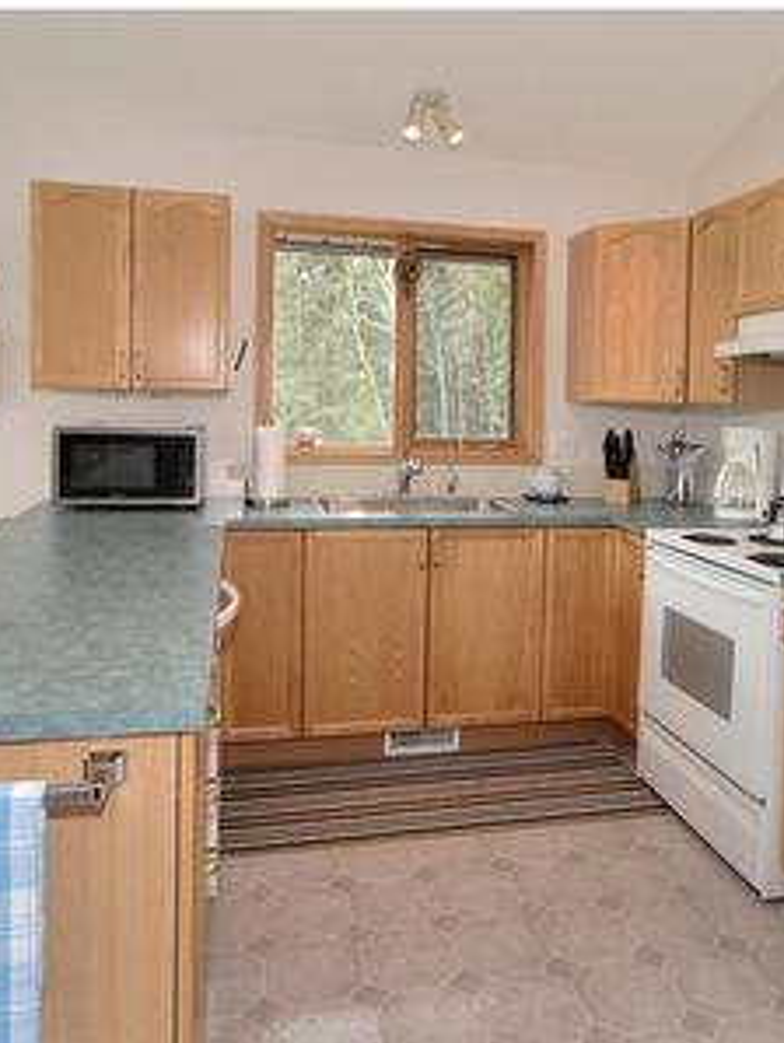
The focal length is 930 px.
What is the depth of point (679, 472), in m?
4.211
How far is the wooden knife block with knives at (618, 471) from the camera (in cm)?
408.2
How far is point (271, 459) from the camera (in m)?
3.754
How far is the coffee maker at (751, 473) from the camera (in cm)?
364.6
